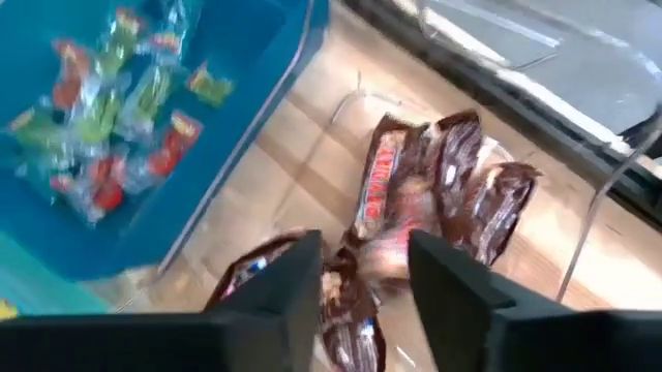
Question: By how much should the gripper move forward to bring its tips level with the blue bin @ column 114, row 103 (cm)? Round it. Return JSON.
Answer: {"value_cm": 17}

Question: Determine the lateral and vertical displacement of the end effector required to align it with the blue bin @ column 114, row 103 in the end effector's frame. Give it in cm. Round it. Return JSON. Positive means right and up.
Answer: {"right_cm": -19, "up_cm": 2}

